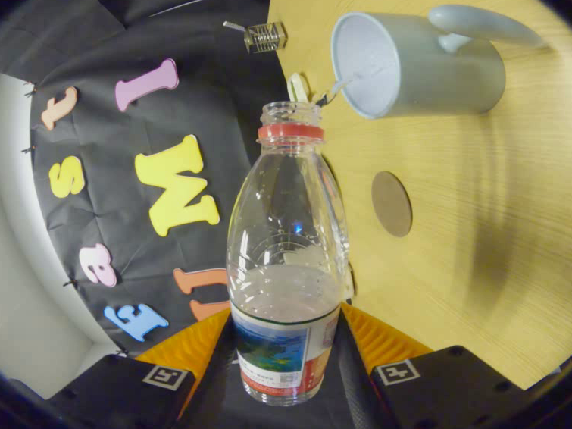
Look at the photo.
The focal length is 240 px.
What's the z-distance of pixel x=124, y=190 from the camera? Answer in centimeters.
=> Approximately 78.1 centimeters
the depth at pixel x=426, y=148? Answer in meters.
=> Approximately 0.214 meters
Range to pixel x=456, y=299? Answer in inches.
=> Approximately 8.4 inches
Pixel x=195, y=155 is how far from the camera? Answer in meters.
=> Approximately 0.789 meters
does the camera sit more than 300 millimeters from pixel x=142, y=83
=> Yes
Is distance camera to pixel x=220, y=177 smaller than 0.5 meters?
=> No
